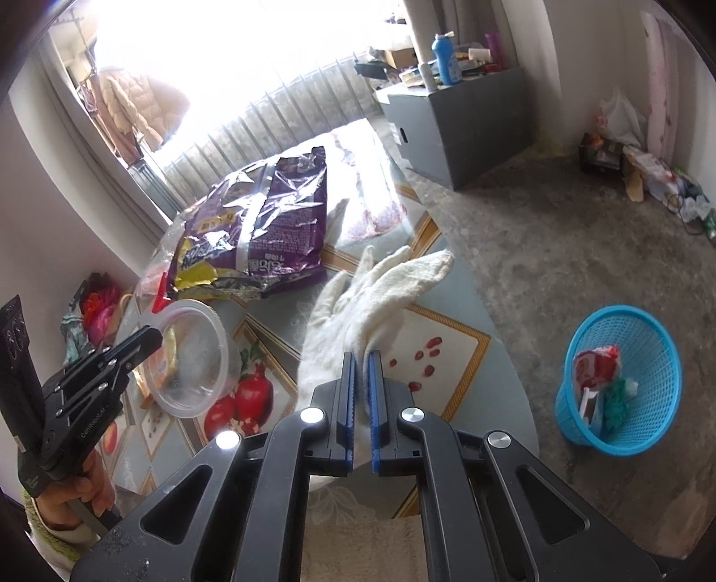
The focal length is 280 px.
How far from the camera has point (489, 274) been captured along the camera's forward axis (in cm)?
72.0

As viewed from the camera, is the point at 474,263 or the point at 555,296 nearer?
the point at 555,296

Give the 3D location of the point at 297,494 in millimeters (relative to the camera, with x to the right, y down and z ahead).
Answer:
(-16, 47, 50)

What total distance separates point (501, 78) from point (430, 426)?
3.882 ft

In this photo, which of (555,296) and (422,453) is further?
(555,296)

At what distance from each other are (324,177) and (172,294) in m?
0.213

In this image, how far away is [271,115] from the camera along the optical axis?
178.8cm

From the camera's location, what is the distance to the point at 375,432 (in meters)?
0.075

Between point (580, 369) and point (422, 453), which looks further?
point (580, 369)

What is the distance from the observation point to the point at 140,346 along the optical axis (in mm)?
149

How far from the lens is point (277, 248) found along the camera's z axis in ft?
0.779

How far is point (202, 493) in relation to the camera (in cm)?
4.9

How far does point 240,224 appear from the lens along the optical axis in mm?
243

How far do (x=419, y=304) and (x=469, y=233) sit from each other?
0.736 metres

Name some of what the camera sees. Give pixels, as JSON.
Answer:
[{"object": "blue wastebasket", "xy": [627, 381]}, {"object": "white glove", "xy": [358, 309]}]

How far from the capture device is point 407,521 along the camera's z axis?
10.7 centimetres

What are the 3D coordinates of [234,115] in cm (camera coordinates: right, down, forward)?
(-107.4, -145.6, 169.5)

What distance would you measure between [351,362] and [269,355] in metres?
0.120
